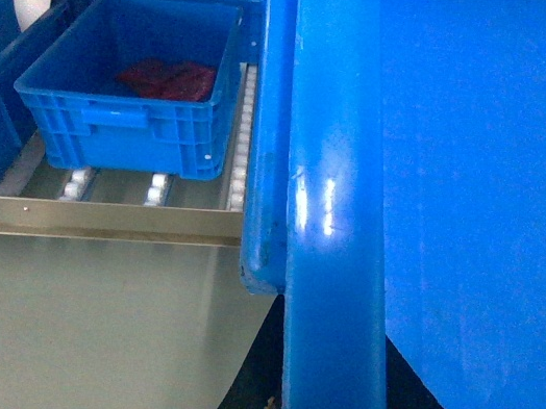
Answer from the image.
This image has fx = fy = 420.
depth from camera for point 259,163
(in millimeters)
88 millimeters.
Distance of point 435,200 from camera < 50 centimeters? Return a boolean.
True
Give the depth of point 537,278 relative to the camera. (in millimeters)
230 millimeters from the camera.
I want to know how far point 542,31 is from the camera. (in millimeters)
Depth: 274 millimeters.
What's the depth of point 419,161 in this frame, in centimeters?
24 centimeters, roughly.
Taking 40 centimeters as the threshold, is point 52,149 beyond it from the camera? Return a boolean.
True
